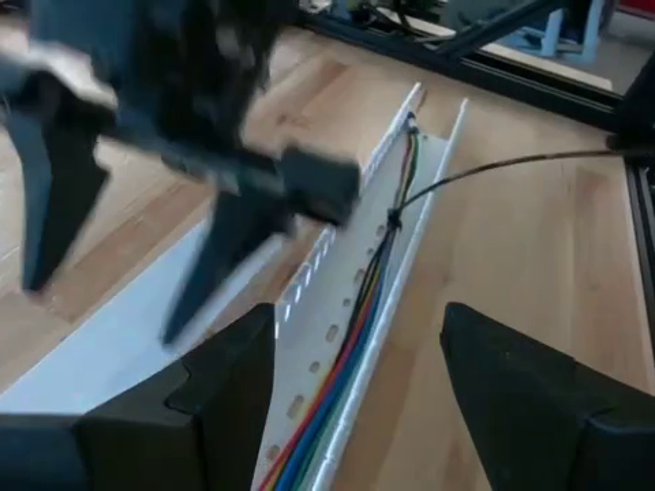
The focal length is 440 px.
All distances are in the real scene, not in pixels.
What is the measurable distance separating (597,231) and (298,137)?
0.275 meters

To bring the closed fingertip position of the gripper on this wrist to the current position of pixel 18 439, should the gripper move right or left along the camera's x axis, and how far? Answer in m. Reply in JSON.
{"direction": "left", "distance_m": 0.032}

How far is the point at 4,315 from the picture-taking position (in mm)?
232

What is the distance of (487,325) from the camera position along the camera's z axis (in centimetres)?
9.1

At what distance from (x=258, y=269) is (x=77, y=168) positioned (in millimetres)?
122

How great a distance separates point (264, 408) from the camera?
0.305 feet

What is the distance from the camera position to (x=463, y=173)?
411mm

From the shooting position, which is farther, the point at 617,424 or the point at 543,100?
the point at 543,100

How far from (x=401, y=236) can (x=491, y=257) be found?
7.1cm

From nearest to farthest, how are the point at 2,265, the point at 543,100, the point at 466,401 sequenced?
the point at 466,401, the point at 2,265, the point at 543,100

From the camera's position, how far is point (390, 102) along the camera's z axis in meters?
0.484

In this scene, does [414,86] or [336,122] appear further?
[414,86]

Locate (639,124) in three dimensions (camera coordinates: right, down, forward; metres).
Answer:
(0.356, -0.138, 0.511)

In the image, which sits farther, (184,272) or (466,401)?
(184,272)

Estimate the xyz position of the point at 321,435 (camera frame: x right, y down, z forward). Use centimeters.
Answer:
(-0.3, 9.5, 21.8)

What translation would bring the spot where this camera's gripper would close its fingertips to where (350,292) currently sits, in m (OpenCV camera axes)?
(0.007, 0.011, 0.179)

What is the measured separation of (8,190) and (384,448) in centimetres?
29.3

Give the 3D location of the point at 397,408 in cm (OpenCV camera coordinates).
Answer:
(3.8, 8.8, 23.9)

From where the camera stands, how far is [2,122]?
0.186m

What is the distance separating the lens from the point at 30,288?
19.9cm

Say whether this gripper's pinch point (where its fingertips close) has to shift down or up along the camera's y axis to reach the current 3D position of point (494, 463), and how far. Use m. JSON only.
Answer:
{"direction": "down", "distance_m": 0.021}

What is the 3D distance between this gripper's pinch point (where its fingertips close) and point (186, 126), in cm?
12.8

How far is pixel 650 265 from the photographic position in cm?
36.8

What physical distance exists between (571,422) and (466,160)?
0.397 metres

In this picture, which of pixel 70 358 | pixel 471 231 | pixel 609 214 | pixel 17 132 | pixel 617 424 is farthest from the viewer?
pixel 609 214

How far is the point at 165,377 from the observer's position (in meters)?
0.068

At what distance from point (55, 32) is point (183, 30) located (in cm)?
3.9
